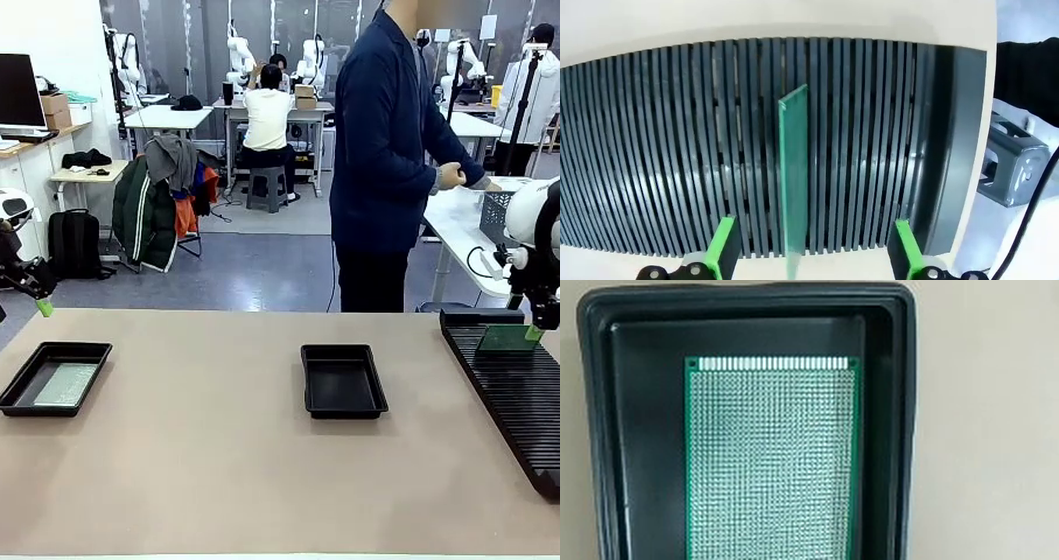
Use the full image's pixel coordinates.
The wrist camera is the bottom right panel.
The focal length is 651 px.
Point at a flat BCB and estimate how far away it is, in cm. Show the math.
Location: (774, 481)
Edges: (687, 483), (856, 481)
Apparent size = √((856 - 687)² + (483 - 481)²) = 169 px
Real size ≈ 7.9 cm
Distance = focal length × real size / apparent size = 651 × 7.9 / 169 = 30.4 cm
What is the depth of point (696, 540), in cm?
29.7
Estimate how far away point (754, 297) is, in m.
0.255
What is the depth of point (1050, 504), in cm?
33.2
